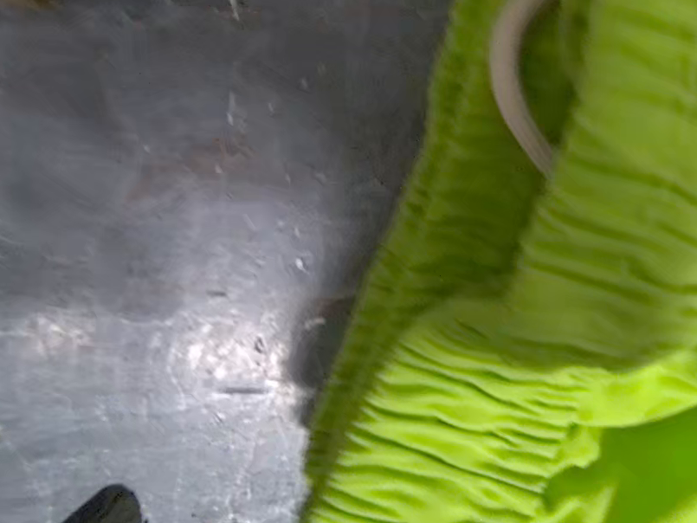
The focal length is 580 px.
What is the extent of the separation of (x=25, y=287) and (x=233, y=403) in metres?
0.048

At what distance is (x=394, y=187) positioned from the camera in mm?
130

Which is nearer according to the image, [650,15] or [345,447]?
[650,15]

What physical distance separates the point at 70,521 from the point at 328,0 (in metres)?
0.092

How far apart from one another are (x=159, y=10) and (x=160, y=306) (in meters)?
0.056

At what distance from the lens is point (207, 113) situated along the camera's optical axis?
4.64 inches

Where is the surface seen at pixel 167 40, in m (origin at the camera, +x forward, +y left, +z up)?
(0.112, 0.033, 0.039)

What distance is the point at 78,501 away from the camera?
0.476 ft

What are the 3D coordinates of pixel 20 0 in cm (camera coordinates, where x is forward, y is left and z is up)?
(10.3, 5.5, 4.2)

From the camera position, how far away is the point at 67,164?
4.64 inches

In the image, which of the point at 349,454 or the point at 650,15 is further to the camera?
the point at 349,454

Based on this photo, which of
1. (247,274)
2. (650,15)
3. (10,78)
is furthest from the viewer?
(247,274)

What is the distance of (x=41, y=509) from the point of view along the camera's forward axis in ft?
0.473

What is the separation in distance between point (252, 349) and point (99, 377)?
0.031 meters

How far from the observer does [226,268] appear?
0.428 ft

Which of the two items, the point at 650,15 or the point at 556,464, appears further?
the point at 556,464

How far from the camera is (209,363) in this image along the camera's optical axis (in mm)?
138

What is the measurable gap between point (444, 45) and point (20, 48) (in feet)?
0.258

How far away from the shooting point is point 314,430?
0.145 m

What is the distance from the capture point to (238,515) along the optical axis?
154 millimetres

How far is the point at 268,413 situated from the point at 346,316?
2.9 cm

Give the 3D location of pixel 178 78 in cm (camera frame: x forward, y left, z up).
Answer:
(11.5, 3.2, 3.3)

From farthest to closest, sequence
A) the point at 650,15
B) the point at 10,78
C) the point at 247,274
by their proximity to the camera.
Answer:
1. the point at 247,274
2. the point at 10,78
3. the point at 650,15
